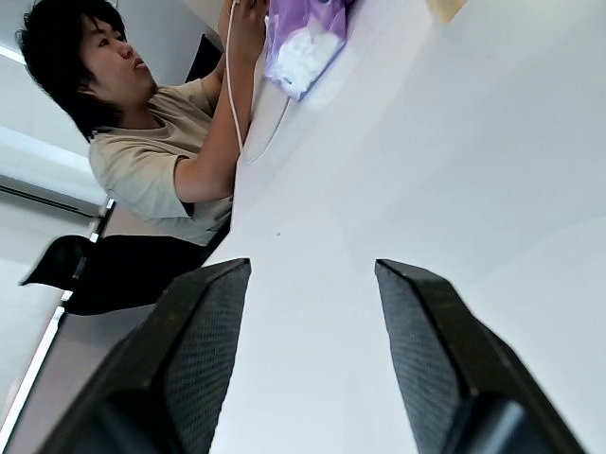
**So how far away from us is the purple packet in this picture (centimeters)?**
~32.4cm

